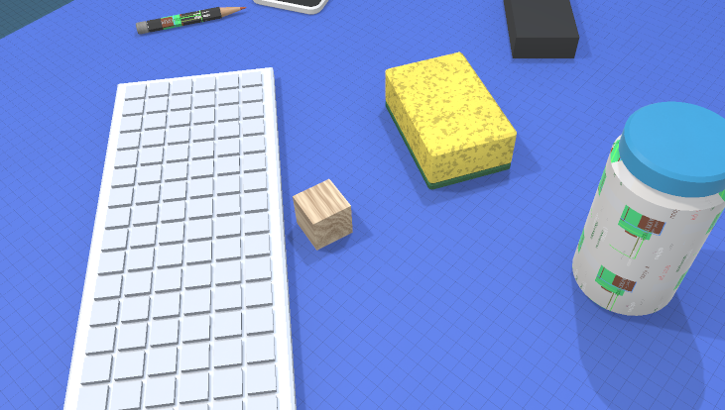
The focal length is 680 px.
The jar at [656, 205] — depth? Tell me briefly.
Maybe 34cm.
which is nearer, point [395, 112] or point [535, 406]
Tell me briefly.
Point [535, 406], it seems.
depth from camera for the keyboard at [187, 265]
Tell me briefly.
Approximately 44cm.
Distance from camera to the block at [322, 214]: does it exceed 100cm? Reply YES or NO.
NO
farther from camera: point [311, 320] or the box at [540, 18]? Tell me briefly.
Looks like the box at [540, 18].
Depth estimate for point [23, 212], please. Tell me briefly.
Close to 49cm.
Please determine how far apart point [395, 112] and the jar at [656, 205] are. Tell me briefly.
About 23cm.
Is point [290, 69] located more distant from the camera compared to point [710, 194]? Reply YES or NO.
YES
